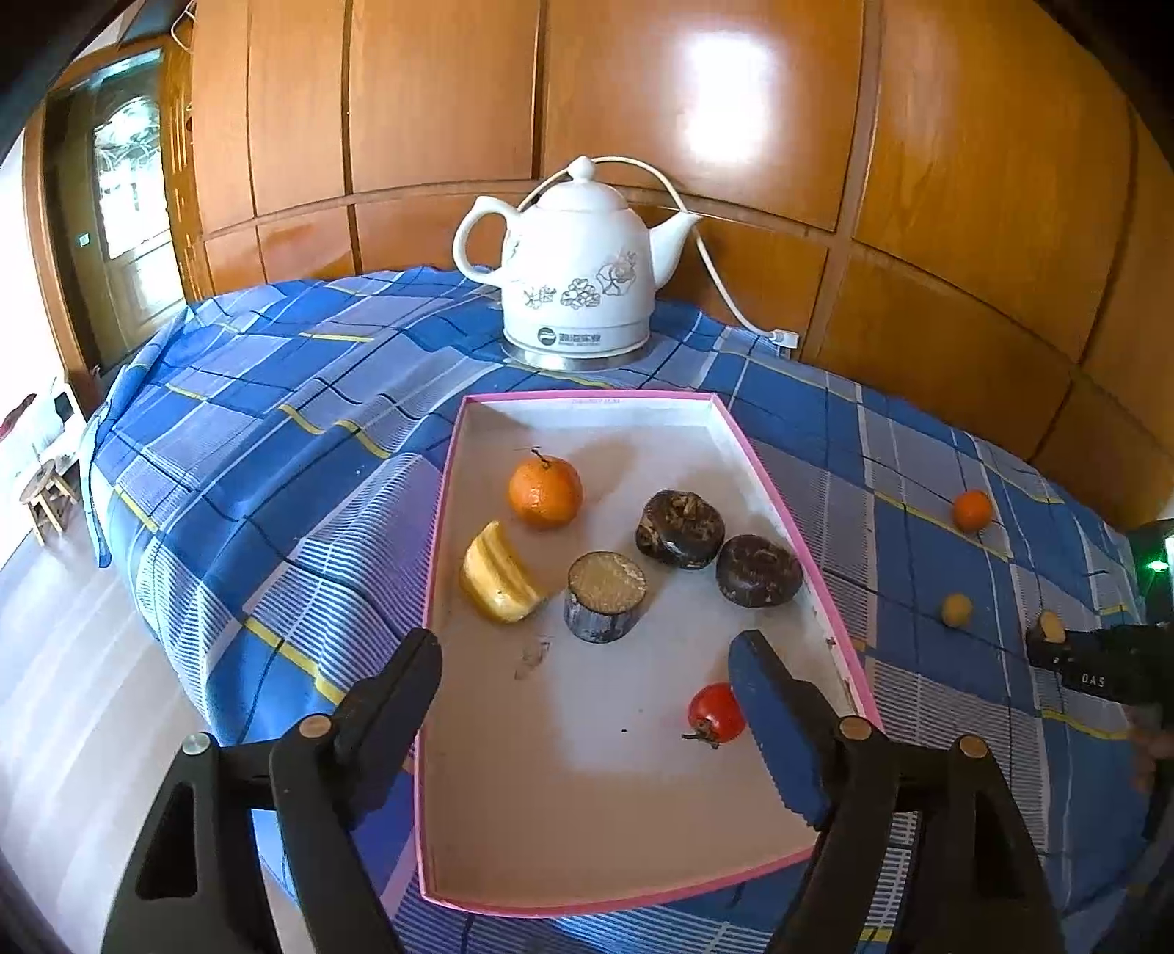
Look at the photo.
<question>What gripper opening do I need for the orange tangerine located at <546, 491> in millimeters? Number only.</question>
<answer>41</answer>
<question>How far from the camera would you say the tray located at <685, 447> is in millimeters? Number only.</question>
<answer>313</answer>
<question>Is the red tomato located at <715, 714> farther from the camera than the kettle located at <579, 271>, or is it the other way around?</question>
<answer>kettle</answer>
